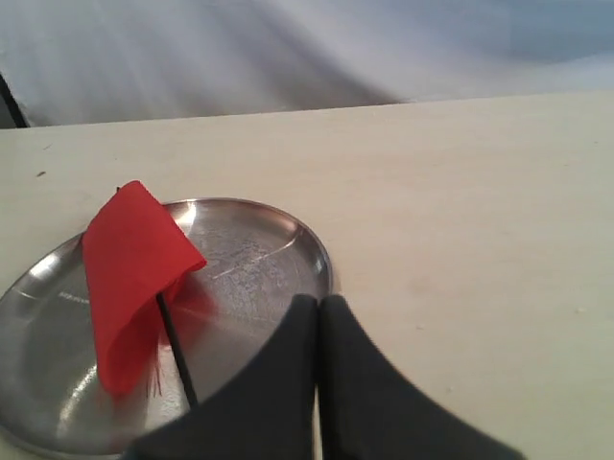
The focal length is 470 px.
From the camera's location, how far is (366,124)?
64.3cm

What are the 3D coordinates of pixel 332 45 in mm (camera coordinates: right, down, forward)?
(51, -317, 908)

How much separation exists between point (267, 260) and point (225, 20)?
66.5cm

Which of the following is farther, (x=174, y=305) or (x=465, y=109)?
(x=465, y=109)

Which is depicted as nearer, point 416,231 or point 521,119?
point 416,231

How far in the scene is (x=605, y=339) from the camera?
1.062 ft

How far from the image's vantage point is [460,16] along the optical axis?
34.51 inches

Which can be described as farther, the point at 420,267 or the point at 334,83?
the point at 334,83

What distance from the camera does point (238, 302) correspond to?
0.38 metres

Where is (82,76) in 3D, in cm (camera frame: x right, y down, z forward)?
(-51.9, -31.5, 111.1)

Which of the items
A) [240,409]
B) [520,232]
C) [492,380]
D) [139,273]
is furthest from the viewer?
[520,232]

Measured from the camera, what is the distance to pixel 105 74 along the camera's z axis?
108.8 centimetres

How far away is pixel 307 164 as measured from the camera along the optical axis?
565 millimetres

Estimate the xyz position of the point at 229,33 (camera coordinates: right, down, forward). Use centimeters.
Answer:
(-15.0, -35.1, 93.7)

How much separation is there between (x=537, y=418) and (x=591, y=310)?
10.6cm

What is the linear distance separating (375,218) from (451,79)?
23.15 inches

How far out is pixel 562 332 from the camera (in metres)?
0.33

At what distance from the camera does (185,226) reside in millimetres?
460

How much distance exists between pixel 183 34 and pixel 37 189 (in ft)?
1.72

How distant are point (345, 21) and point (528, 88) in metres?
0.39

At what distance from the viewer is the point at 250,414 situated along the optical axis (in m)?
0.07

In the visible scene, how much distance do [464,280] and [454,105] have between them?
1.162 ft

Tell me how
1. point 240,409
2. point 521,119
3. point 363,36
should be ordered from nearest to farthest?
point 240,409
point 521,119
point 363,36
